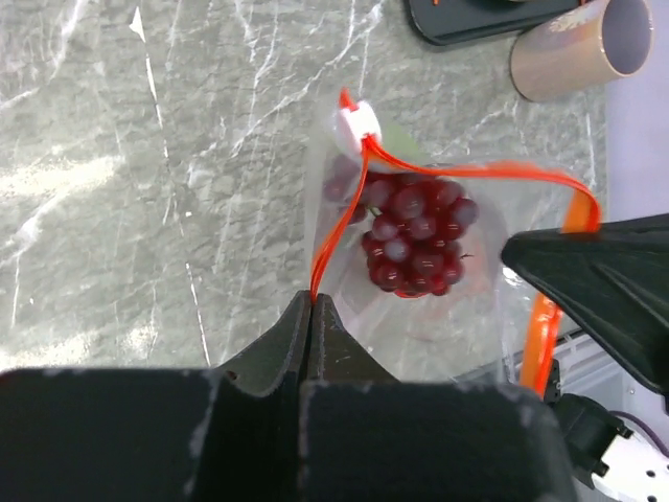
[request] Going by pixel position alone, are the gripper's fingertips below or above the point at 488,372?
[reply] above
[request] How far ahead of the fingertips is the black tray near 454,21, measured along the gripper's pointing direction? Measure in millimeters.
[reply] 414
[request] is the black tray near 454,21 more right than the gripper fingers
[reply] yes
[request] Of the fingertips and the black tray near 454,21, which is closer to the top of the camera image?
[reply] the black tray near 454,21
